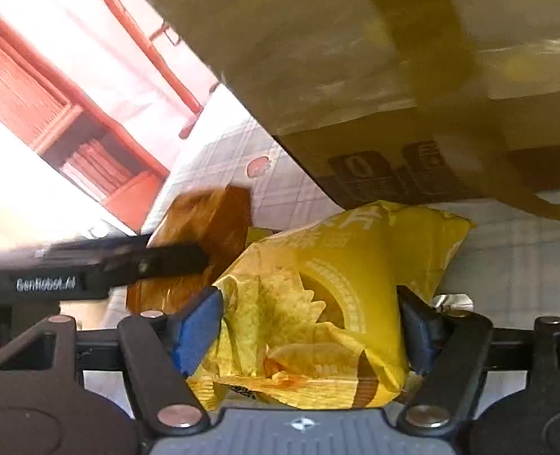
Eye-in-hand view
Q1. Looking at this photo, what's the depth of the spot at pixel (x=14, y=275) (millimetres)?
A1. 177 millimetres

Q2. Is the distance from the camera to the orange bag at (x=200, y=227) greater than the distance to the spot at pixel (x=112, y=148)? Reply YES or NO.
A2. NO

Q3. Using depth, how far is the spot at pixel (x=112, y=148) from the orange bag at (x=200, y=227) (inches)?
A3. 19.8 inches

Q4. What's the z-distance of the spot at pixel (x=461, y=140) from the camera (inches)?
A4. 6.5 inches

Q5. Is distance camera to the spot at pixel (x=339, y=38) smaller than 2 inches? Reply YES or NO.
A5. NO

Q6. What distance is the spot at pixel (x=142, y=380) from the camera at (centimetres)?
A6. 6.7 centimetres

